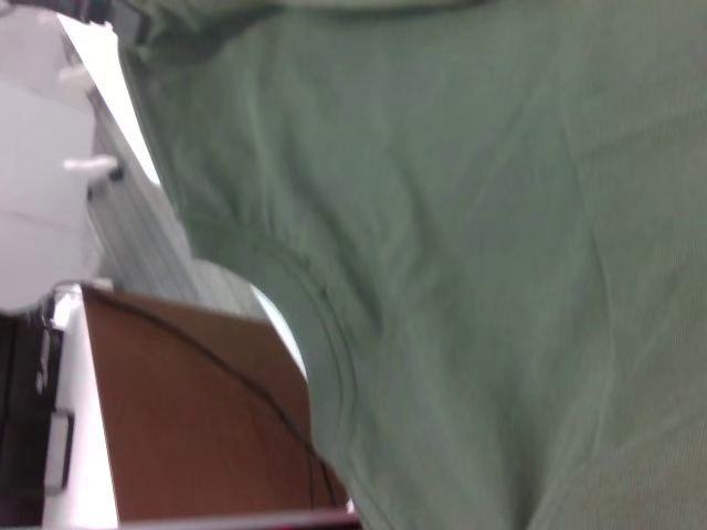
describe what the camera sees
A green fabric item, maybe a garment, fills most of the frame, with a curved stitched edge on its left side. Behind it on the left are a brown panel with a dark cable across it, a black object at the edge, and blurry pale furniture-like shapes over a grey floor.
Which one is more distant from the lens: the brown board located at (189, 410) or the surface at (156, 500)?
the brown board located at (189, 410)
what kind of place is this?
Indoors, a room with grey flooring
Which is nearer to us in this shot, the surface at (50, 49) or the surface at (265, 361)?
the surface at (265, 361)
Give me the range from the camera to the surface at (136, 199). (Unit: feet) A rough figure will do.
about 7 ft
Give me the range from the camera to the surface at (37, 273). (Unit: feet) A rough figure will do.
about 7 ft
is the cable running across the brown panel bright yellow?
No, the cable across the brown panel is dark, close to black.
